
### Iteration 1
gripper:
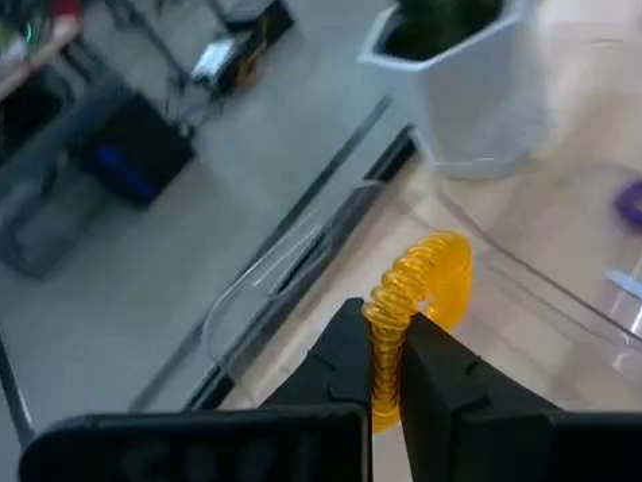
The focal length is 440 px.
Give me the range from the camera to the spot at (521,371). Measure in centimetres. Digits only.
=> 29.7
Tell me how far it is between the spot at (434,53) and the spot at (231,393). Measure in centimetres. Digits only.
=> 34.6
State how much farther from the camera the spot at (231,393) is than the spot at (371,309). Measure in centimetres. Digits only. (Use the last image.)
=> 30.9

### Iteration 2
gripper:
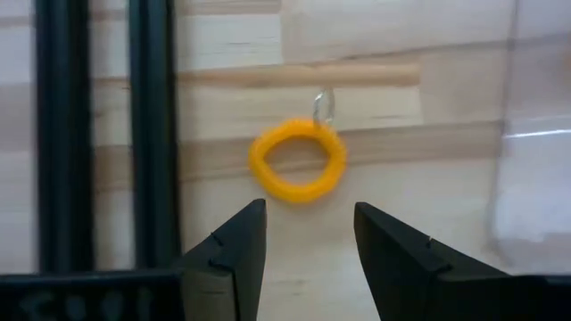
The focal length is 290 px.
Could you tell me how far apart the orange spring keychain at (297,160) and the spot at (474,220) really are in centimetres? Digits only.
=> 11.6
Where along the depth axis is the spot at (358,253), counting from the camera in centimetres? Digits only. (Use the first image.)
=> 43.9

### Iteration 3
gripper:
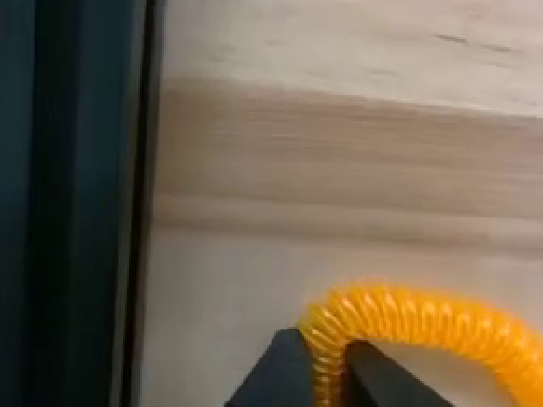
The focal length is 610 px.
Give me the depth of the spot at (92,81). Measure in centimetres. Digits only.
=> 8.7

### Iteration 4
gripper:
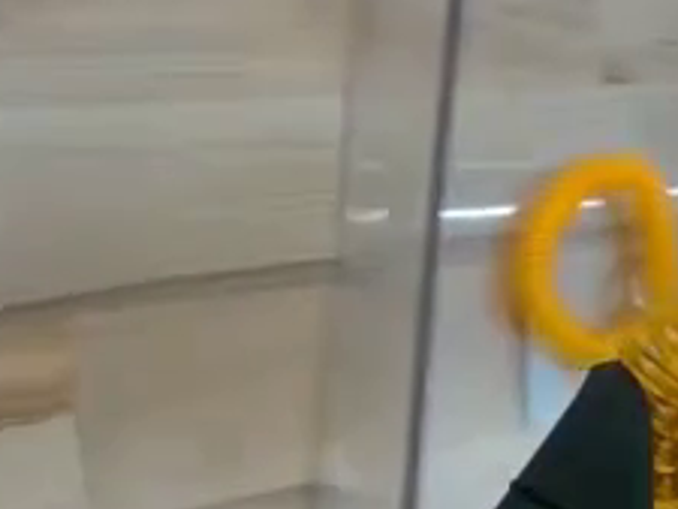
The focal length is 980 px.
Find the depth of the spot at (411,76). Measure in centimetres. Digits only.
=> 25.1

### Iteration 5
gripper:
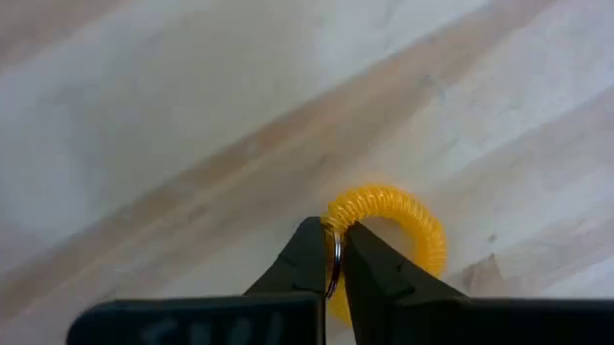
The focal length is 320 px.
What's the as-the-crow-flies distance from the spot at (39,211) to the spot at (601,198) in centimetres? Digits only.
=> 16.3
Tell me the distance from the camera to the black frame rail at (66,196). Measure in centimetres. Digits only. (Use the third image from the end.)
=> 8.9
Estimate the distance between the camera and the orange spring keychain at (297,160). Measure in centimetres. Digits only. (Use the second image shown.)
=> 18.4
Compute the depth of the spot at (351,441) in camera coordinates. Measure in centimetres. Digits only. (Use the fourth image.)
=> 23.8
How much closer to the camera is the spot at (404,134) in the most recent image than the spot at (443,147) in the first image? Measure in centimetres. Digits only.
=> 30.6
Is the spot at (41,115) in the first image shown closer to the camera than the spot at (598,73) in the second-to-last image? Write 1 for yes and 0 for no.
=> 0
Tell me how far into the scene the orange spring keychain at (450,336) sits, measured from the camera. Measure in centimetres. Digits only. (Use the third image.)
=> 9.9
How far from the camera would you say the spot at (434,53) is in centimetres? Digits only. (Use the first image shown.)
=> 35.3
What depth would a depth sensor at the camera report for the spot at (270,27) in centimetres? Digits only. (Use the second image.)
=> 19.2
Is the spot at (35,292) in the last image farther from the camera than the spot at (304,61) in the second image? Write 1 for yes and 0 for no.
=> 0
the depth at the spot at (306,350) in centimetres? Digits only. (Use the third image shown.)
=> 9.7
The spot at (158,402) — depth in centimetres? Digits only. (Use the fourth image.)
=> 22.9
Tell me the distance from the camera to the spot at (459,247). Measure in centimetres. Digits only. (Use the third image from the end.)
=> 9.9
